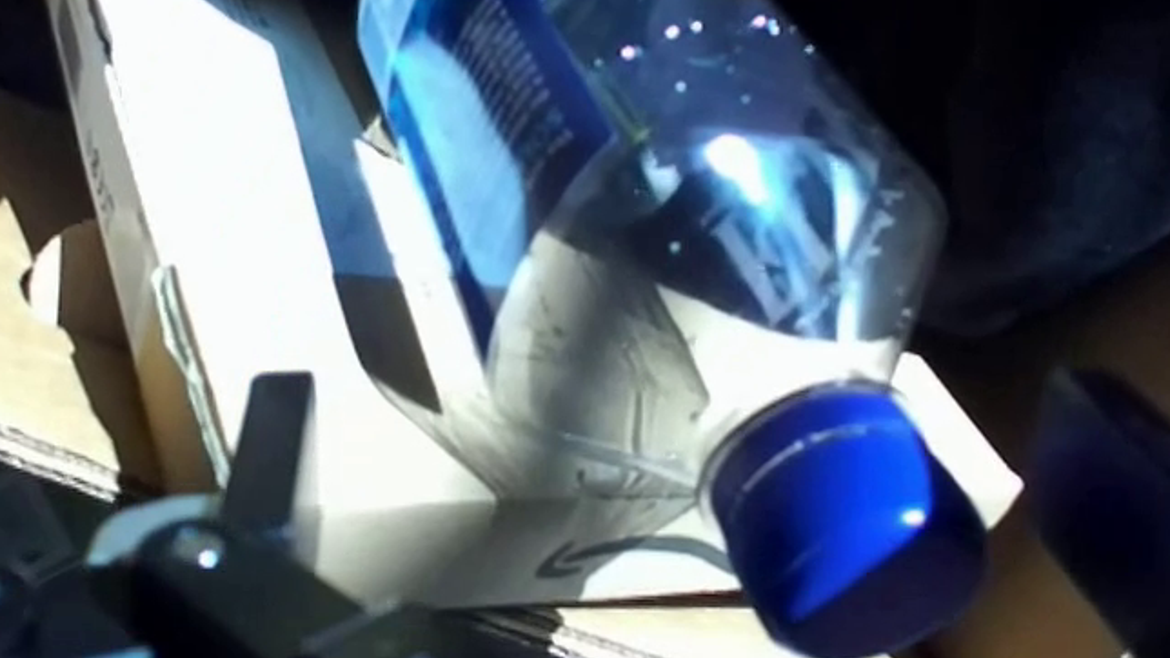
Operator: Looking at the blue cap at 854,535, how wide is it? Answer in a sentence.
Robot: A grasp on the blue cap at 854,535 requires a jaw opening of about 27 mm.
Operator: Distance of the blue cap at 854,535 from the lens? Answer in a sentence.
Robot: The blue cap at 854,535 appears at a camera distance of 158 mm.
